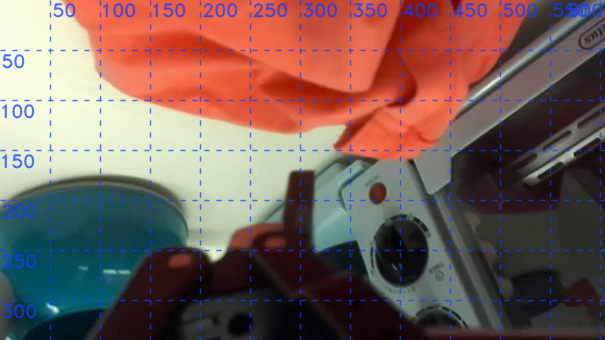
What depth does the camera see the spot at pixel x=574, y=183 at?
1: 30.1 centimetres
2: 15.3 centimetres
2
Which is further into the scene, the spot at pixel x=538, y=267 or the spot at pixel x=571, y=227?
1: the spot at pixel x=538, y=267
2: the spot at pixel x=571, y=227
1
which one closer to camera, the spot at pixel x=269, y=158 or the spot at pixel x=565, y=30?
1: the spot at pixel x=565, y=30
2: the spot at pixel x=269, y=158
1
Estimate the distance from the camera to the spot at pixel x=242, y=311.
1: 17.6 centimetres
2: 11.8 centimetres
2
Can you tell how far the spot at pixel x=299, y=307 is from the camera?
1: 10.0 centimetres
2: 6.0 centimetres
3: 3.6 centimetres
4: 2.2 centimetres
1
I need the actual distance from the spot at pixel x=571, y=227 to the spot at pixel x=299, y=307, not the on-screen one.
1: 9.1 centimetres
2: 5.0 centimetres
1
